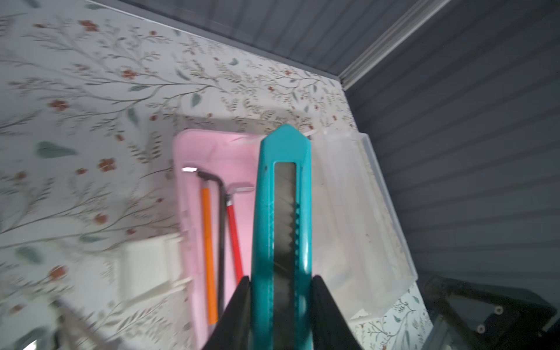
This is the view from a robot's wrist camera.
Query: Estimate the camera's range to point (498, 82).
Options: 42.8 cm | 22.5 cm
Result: 42.8 cm
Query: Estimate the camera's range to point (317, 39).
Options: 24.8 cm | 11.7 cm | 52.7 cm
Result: 52.7 cm
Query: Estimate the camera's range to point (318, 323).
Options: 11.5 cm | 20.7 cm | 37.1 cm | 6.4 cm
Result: 6.4 cm
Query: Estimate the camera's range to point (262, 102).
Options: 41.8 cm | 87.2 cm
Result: 41.8 cm
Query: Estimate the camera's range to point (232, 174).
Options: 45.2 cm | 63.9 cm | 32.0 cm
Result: 32.0 cm
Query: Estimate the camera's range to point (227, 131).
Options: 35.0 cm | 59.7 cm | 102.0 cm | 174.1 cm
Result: 35.0 cm
